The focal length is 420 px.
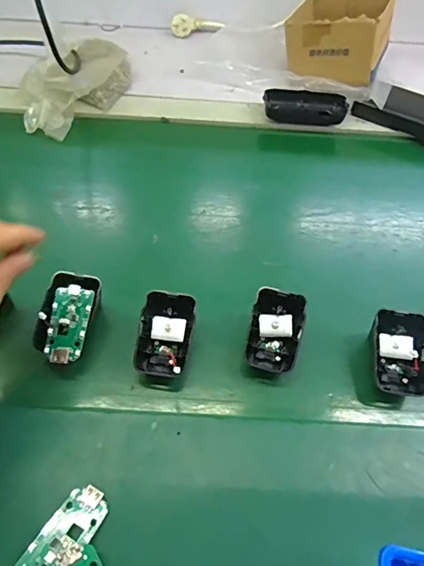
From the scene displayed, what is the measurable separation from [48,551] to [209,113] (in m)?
0.516

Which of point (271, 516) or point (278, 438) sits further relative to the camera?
point (278, 438)

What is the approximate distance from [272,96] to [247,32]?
8.63 inches

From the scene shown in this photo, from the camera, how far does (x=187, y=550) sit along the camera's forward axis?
0.896ft

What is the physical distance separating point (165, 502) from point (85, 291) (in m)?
0.175

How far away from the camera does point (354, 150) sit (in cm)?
59.3

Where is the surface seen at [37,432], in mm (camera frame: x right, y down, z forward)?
(-133, 114, 321)

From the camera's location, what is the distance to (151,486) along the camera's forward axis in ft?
0.965

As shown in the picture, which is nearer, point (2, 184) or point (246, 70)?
point (2, 184)

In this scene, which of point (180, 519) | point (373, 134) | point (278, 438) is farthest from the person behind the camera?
point (373, 134)

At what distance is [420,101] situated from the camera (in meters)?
0.580

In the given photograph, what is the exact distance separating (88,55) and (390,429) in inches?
23.80

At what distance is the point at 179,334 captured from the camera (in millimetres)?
358

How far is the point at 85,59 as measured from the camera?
59.3 cm

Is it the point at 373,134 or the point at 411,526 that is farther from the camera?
the point at 373,134

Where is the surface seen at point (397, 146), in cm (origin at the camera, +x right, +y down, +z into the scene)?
(25.5, -18.8, 57.7)

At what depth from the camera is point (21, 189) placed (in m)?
0.503

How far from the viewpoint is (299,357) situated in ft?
1.227

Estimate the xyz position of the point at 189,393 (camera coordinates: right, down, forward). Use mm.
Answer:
(-18, 90, 343)

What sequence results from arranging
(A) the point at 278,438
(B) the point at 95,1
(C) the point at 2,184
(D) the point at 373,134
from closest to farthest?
(A) the point at 278,438
(C) the point at 2,184
(D) the point at 373,134
(B) the point at 95,1

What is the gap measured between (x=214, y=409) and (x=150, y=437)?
5.4 cm

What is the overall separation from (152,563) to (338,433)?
0.162m

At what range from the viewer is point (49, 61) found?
513 millimetres
